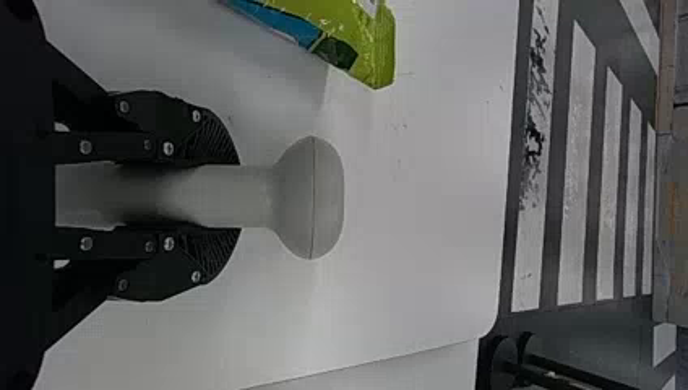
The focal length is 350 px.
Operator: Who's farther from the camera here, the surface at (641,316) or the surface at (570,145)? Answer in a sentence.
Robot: From the camera's viewpoint, the farther of the surface at (641,316) and the surface at (570,145) is the surface at (641,316).
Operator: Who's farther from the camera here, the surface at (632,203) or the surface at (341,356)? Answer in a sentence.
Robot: From the camera's viewpoint, the farther of the surface at (632,203) and the surface at (341,356) is the surface at (632,203).
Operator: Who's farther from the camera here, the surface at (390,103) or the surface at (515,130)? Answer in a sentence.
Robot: From the camera's viewpoint, the farther of the surface at (390,103) and the surface at (515,130) is the surface at (515,130).
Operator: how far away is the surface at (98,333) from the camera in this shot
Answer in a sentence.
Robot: From the viewpoint of this photo, the surface at (98,333) is 0.19 m away.
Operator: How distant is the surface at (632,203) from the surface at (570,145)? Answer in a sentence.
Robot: The surface at (570,145) and the surface at (632,203) sit about 2.05 m from each other.
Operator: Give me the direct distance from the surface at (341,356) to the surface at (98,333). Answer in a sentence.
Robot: The 3D distance between the surface at (341,356) and the surface at (98,333) comes to 0.18 m.
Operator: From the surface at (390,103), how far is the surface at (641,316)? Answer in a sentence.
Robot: Taking depth into account, the surface at (390,103) and the surface at (641,316) are 5.63 m apart.
